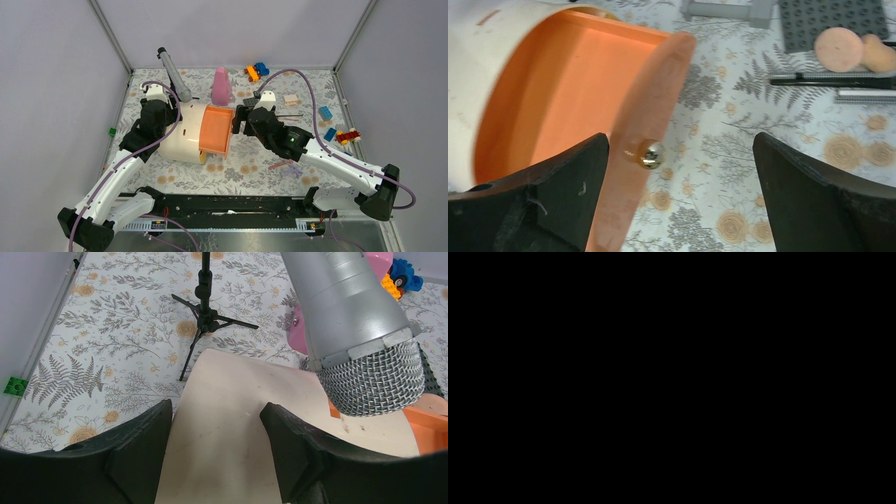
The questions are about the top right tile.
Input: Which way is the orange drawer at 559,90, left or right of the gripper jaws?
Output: left
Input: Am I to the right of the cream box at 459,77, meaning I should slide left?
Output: yes
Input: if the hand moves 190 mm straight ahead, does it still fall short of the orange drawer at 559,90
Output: no
